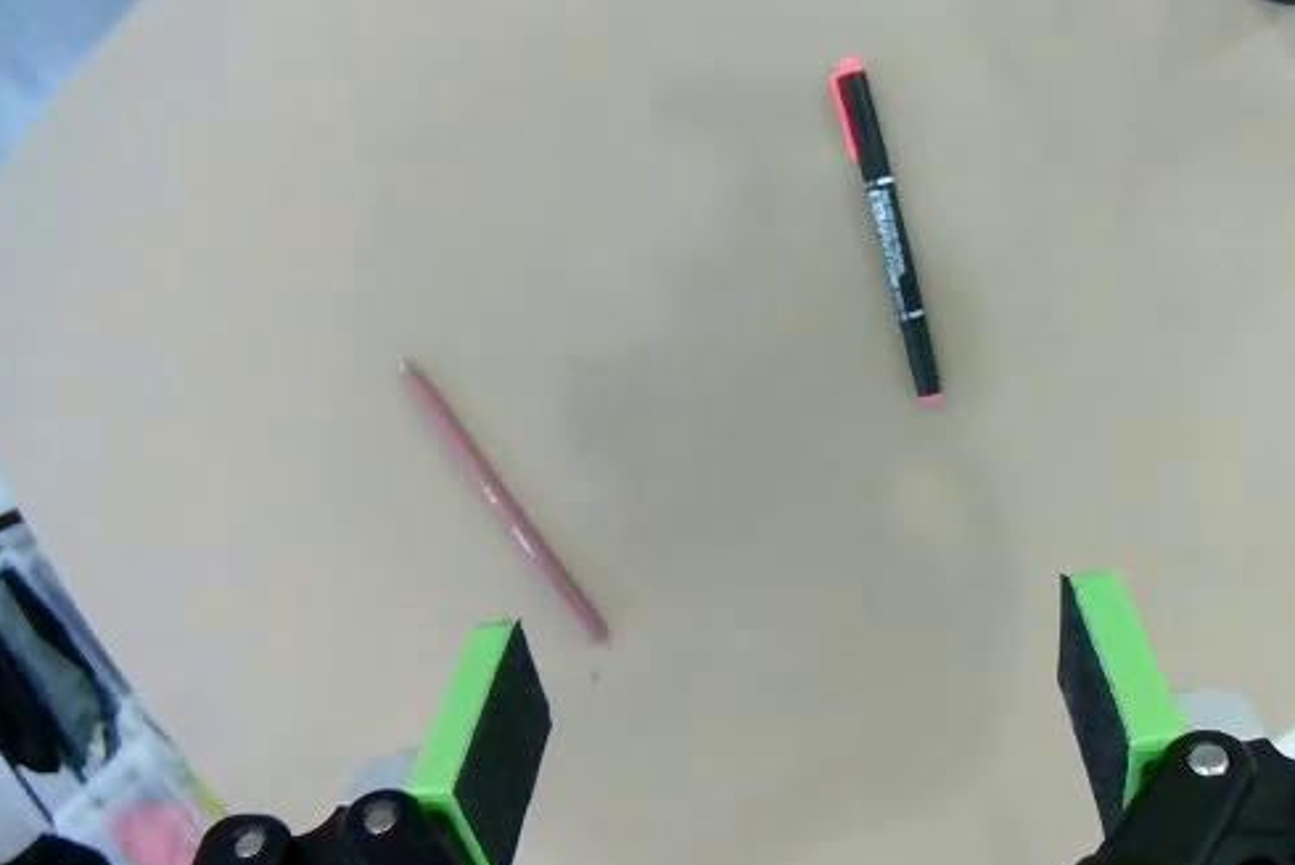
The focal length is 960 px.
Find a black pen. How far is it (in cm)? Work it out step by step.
Pixel: (849, 80)
Opposite edges: (843, 59), (935, 401)
Span in the image = √((935 - 843)² + (401 - 59)²) = 354 px
Physical span ≈ 13.7 cm
Depth = focal length × physical span / span in the image = 960 × 13.7 / 354 = 37.2 cm
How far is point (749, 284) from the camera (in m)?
0.374
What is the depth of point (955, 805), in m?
0.402
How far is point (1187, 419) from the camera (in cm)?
37.7
